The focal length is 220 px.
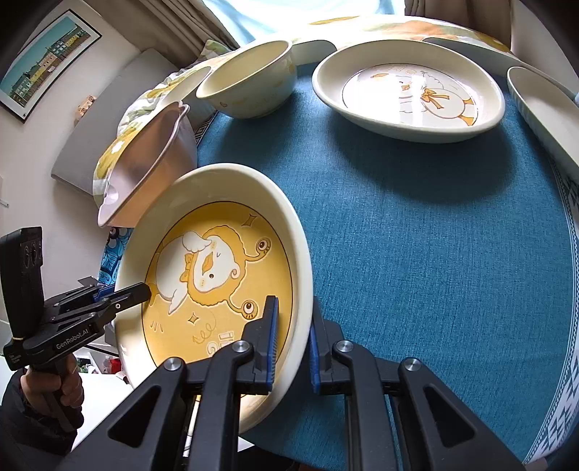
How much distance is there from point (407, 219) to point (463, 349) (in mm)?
86

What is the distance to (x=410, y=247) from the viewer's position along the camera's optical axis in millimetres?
118

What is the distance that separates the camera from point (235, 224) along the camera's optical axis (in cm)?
15.5

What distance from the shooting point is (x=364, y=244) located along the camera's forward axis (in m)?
0.130

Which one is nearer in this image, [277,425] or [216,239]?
[277,425]

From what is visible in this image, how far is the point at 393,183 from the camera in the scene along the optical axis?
13.5 cm

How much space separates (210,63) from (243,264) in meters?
1.301

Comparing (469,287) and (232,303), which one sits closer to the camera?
(469,287)

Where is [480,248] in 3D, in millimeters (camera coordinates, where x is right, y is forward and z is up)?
(115, 98, -1)

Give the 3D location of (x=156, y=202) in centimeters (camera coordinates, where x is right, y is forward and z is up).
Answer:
(-12.1, 17.1, 4.0)

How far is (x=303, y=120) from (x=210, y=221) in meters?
0.129

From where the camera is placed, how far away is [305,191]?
16.0 cm

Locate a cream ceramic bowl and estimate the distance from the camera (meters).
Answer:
(250,79), 0.152 meters

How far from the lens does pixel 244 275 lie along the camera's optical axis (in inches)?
5.54

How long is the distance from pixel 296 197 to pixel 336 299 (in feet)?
0.258

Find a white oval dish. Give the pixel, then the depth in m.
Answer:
(409, 90), 0.145 m

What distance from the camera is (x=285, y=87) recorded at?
0.180 meters

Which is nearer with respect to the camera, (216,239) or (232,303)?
(232,303)

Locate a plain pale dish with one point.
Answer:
(543, 105)

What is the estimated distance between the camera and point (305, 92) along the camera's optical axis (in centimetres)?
20.4

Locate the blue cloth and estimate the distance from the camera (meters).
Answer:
[415, 236], 0.119 meters
